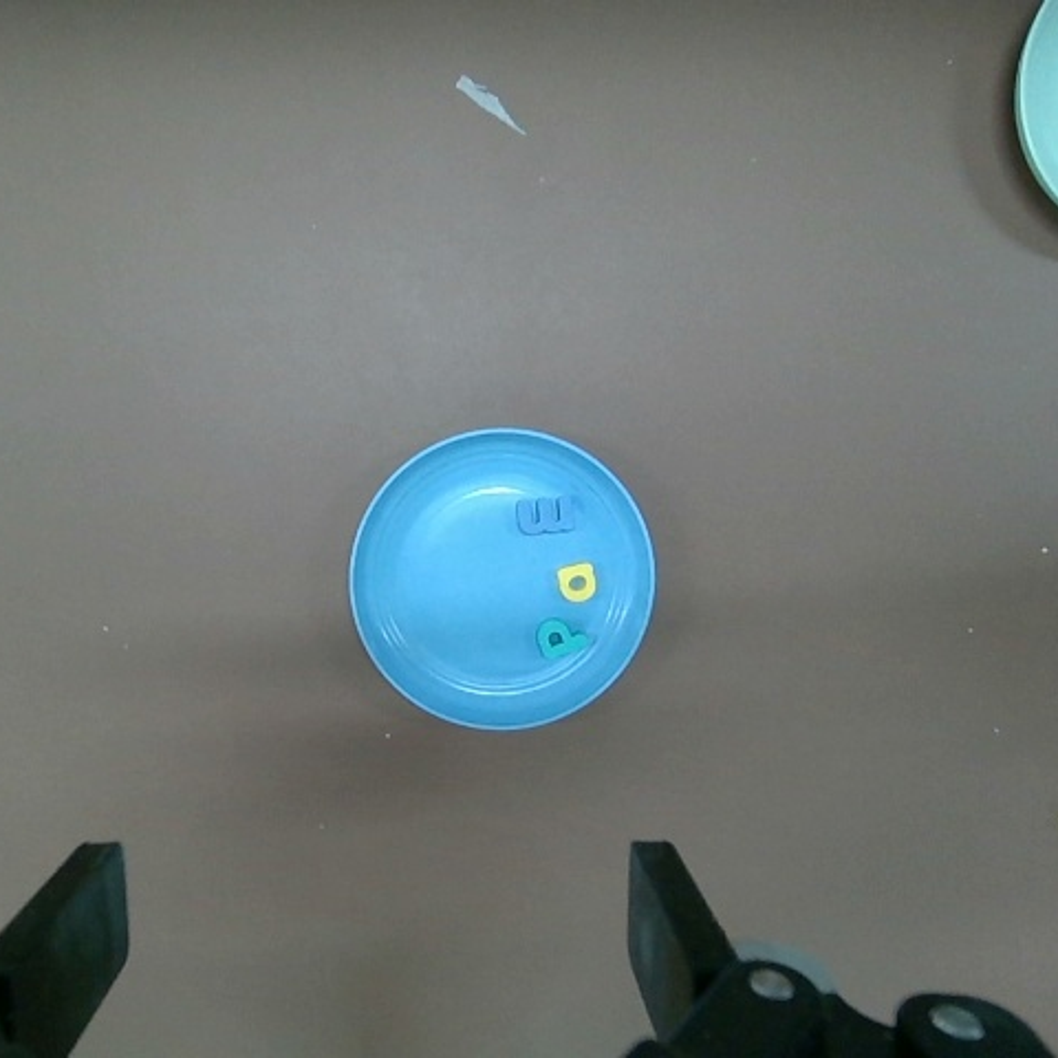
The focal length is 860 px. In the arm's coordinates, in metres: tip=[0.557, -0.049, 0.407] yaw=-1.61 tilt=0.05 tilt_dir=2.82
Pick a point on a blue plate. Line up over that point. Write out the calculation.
Blue plate: at (441, 585)
Where the gripper would land: (428, 547)
Gap right in the picture: about 0.008 m
Gap up in the picture: about -0.026 m
Picture right, in the arm's axes = (cos(yaw), sin(yaw)) = (cos(-1.61), sin(-1.61)) = (-0.039, -0.999)
Picture up, in the arm's axes = (-sin(yaw), cos(yaw)) = (0.999, -0.039)
Move = gap right * picture right + gap up * picture up = 0.008 * (-0.039, -0.999) + (-0.026) * (0.999, -0.039) = (-0.026, -0.007) m
Goal = tip + move = (0.557, -0.049) + (-0.026, -0.007) = (0.531, -0.056) m
Length of the move = sqrt((-0.026)^2 + (-0.007)^2) = 0.027 m
Lined up before moving (within 0.02 m)? 0.027 >= 0.02, so no
